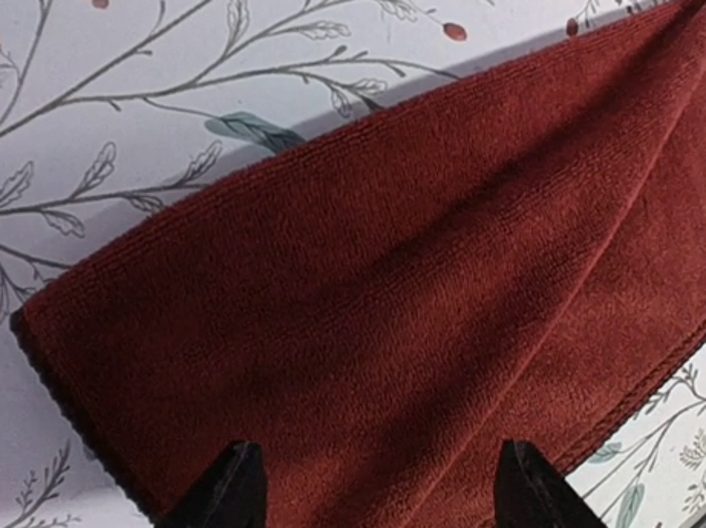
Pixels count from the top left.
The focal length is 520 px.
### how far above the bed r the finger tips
I'd estimate 4.2 centimetres.

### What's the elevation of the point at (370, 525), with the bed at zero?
Its height is 0.0 centimetres.

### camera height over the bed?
It's 13.1 centimetres up.

